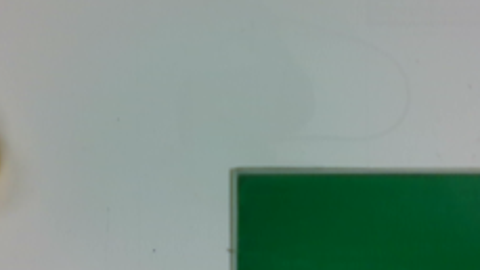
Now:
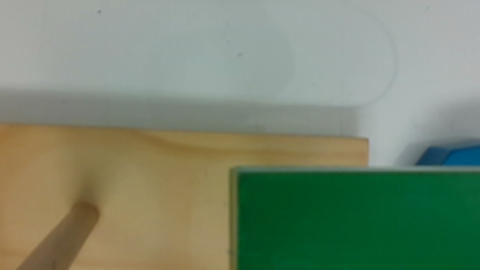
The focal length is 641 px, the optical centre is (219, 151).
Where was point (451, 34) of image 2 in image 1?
hidden
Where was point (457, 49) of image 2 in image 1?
out of view
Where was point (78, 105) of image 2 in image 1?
out of view
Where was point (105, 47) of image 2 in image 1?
out of view
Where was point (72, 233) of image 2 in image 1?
out of view
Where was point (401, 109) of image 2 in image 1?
out of view
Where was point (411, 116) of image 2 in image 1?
out of view
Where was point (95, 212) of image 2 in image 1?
out of view
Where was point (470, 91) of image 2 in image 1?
out of view
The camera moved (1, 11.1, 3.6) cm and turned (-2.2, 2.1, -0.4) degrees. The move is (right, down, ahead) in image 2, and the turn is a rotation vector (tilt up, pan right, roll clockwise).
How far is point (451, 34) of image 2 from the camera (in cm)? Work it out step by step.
Match in image 1: hidden, so can't triangulate
Estimated depth ≈ 33.4 cm
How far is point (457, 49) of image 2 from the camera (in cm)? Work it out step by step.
Match in image 1: out of view, so can't triangulate
Estimated depth ≈ 33.5 cm
